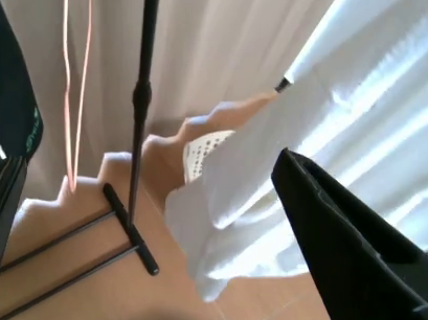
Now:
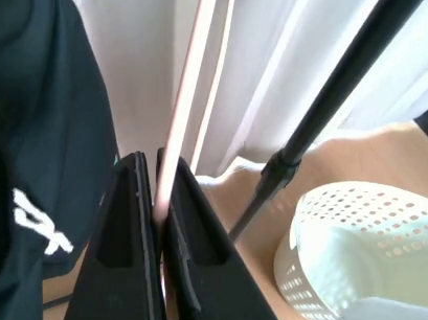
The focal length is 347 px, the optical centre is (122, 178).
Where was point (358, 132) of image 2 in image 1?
[237, 102]
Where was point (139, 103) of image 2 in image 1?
[50, 79]
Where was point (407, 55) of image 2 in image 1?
[252, 36]
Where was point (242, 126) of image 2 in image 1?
hidden
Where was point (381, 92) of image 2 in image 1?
[243, 66]
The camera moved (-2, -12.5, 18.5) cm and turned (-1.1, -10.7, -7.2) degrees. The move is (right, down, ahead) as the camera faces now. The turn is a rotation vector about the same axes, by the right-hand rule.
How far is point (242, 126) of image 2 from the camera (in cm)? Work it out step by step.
Same point in image 1: hidden, so can't triangulate
Depth by eye ≈ 95.0 cm
